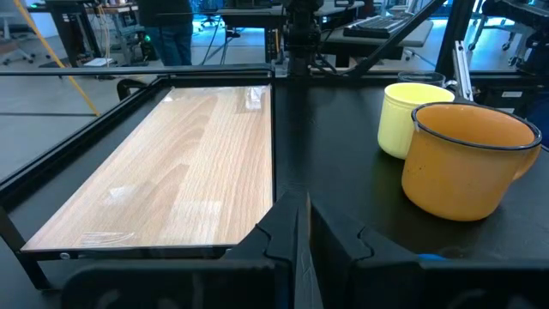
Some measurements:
In a horizontally flipped print of this photo, which half, left or right, should you tell a friend to check for the orange-brown mug at (475, 146)? -> left
Which has less clearance from the photo's bottom edge, the yellow mug at (407, 94) or the orange-brown mug at (475, 146)? -> the orange-brown mug
